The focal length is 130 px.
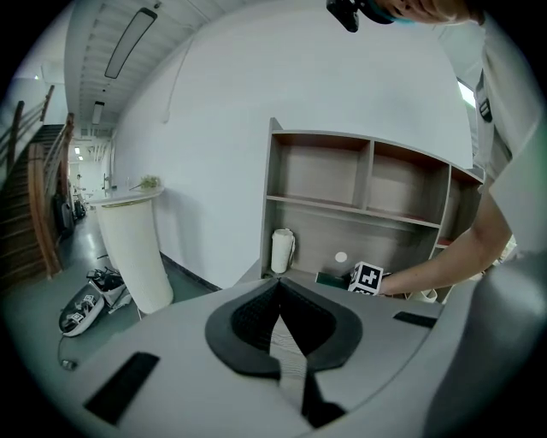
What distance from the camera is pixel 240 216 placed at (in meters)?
0.624

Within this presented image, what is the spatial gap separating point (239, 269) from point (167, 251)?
33.31 inches

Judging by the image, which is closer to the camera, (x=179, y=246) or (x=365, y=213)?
(x=365, y=213)

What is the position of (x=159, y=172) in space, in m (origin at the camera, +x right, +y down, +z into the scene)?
(-0.949, -0.368, 0.821)

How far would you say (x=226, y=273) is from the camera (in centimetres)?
74.2

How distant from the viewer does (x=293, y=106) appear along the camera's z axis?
44.5 cm

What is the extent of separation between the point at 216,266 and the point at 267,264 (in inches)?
16.84

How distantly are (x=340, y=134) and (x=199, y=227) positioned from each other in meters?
0.844

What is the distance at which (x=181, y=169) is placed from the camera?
717 mm

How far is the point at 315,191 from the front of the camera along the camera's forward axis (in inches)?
19.30

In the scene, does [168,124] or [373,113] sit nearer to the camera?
[373,113]

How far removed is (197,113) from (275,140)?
0.643 metres

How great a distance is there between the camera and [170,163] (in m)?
0.752

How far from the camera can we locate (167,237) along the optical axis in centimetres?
91.9

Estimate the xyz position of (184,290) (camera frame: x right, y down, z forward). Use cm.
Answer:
(-69.5, 56.5, 79.2)

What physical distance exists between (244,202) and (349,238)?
1.620ft

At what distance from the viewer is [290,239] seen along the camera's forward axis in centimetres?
49.3

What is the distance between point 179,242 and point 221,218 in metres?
0.539

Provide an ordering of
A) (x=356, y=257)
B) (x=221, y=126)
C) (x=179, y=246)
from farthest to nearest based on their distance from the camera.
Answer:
(x=179, y=246)
(x=221, y=126)
(x=356, y=257)

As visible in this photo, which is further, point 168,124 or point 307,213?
point 168,124

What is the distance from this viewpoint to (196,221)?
0.745 metres

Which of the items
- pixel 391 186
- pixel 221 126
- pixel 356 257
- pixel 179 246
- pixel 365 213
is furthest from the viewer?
pixel 179 246

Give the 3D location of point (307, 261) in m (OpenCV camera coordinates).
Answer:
(0.147, 0.201, 0.557)
